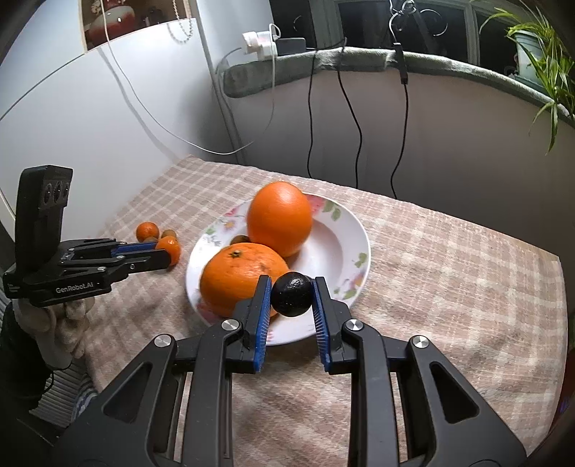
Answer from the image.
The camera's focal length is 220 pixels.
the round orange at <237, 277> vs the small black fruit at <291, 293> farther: the round orange
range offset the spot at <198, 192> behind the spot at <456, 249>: 18.3 cm
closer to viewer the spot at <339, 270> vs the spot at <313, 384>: the spot at <313, 384>
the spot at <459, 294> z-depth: 16.2 cm
